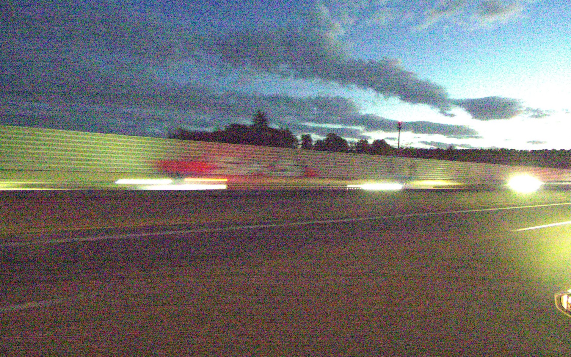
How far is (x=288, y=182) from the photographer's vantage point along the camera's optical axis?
108ft

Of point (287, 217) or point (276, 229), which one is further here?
point (287, 217)

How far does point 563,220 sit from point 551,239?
17.4ft

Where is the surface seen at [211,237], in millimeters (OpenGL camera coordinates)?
(-1821, -1300, -6964)

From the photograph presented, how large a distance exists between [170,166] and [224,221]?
19638mm

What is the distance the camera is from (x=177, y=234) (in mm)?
7177

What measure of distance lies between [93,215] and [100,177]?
19.2m

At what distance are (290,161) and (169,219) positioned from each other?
25.2m

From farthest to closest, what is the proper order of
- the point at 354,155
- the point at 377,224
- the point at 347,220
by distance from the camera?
the point at 354,155
the point at 347,220
the point at 377,224

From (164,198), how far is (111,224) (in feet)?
4.75

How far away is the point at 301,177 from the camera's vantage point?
33.9 meters

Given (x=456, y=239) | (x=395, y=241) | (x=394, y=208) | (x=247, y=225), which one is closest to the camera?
(x=395, y=241)

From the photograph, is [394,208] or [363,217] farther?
[394,208]

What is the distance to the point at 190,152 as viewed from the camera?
2754cm

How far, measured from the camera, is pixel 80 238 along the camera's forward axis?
21.4 ft

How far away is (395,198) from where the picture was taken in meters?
13.7

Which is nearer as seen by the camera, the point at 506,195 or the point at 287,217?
the point at 287,217

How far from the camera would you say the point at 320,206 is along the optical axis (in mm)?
11388

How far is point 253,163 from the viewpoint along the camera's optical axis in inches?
1214

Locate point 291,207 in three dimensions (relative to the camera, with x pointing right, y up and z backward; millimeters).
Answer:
(130, -938, -10704)

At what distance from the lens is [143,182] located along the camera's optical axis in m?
24.4

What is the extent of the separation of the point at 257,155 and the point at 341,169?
1174 centimetres

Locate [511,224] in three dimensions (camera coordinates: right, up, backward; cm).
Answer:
(769, -145, -1008)
